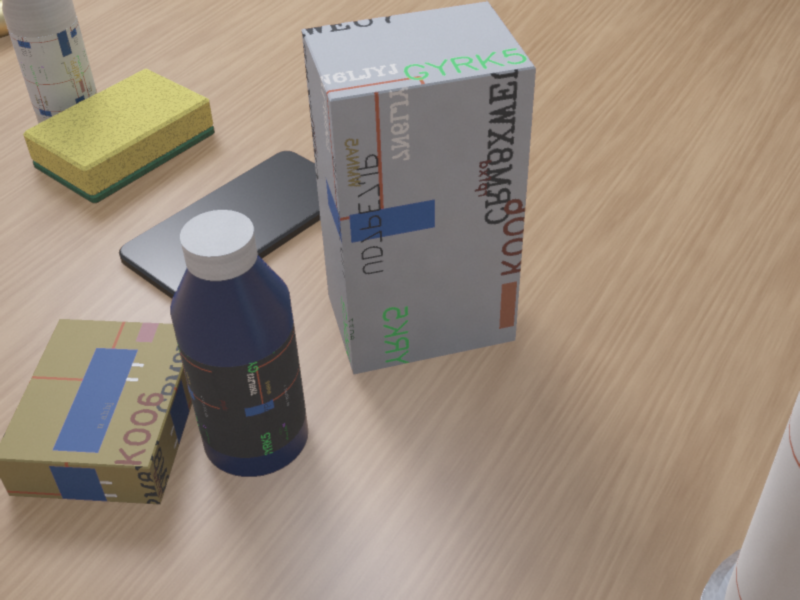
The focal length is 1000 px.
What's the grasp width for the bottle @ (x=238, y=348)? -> It measures about 2.0 inches.
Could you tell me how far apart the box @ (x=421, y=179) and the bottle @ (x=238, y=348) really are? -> 4.4 inches
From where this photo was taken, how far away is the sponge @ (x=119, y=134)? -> Around 25.4 inches.
